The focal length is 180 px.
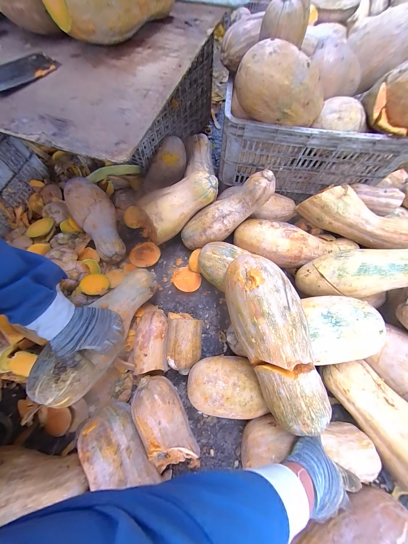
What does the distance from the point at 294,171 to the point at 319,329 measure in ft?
1.52

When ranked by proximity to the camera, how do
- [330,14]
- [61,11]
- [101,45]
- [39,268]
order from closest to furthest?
[39,268]
[61,11]
[101,45]
[330,14]

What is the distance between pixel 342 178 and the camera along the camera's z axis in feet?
1.84

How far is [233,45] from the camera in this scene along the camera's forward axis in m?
0.43

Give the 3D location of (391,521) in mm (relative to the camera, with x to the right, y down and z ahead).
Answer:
(316, 420, 305)

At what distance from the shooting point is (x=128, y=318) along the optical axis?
45.2 cm

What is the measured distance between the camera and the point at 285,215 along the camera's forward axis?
0.58m

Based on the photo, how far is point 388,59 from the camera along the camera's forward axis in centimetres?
48.7

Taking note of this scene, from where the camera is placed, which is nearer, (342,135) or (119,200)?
(342,135)

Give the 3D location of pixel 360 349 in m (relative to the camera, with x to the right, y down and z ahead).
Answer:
(0.314, 0.156, 0.363)

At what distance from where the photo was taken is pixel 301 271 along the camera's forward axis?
1.639 feet

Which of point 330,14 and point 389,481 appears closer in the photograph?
point 389,481

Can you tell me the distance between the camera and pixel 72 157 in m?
0.64

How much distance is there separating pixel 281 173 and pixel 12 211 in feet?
2.90

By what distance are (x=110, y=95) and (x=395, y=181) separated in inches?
34.66

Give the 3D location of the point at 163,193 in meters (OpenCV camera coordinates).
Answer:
(-0.114, -0.219, 0.503)

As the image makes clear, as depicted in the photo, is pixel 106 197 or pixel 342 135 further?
pixel 106 197

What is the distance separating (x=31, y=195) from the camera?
646mm

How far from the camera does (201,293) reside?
1.854 ft

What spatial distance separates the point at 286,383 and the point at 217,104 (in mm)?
1120

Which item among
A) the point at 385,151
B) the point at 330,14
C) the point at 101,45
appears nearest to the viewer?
the point at 101,45

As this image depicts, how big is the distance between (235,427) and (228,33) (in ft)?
3.16

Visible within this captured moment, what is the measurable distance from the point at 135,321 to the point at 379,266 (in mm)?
600
